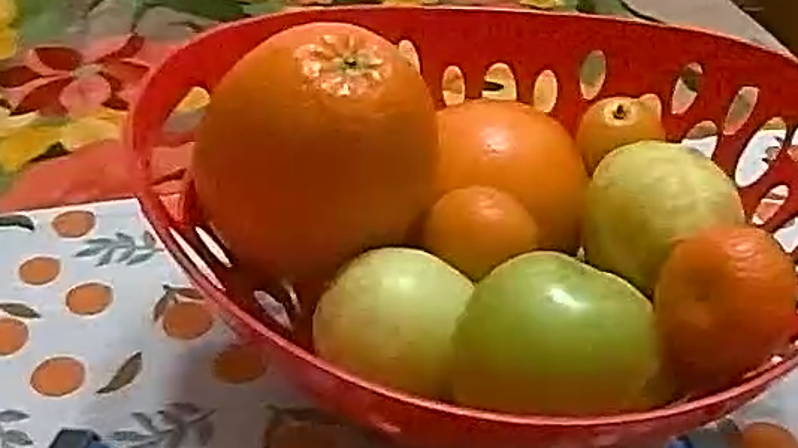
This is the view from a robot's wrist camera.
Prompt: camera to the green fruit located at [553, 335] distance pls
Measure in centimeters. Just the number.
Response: 21.7

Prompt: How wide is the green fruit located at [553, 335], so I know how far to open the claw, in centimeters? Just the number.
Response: 5.2

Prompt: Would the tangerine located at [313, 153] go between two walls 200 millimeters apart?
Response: yes

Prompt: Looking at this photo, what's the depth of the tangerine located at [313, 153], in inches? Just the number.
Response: 10.0

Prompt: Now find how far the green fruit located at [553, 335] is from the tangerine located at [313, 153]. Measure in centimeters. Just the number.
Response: 8.5

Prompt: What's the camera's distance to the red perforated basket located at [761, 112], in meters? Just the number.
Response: 0.336

